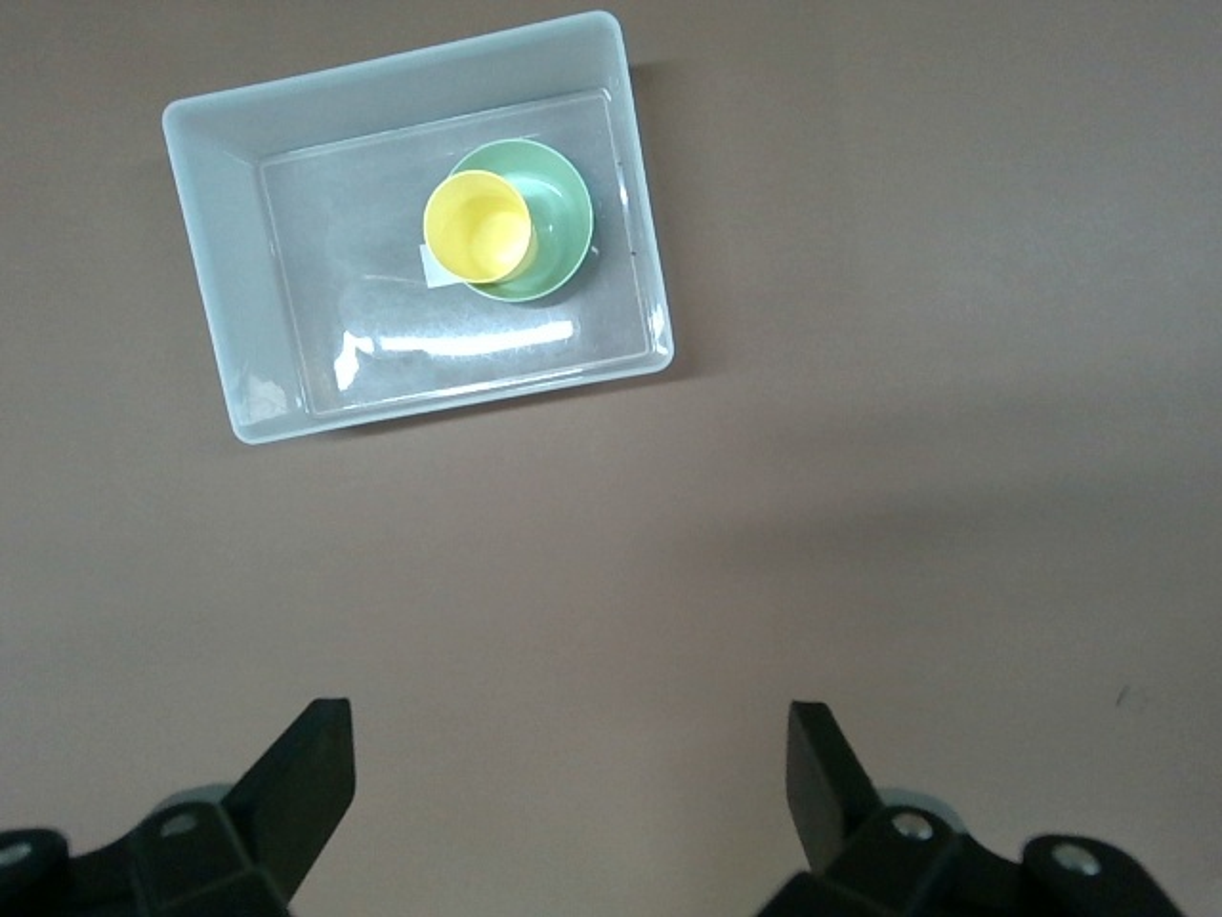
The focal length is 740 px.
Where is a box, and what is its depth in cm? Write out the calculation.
Pixel: (230, 365)
Opposite edges: (387, 59), (460, 406)
Span in pixels = sqrt((460 - 387)^2 + (406 - 59)^2) = 355 px
Real span: about 25.2 cm
Distance = focal length * real span / span in pixels = 740 * 25.2 / 355 = 52.5 cm
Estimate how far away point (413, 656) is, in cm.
64.2
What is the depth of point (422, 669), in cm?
64.3
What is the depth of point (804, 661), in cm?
62.9
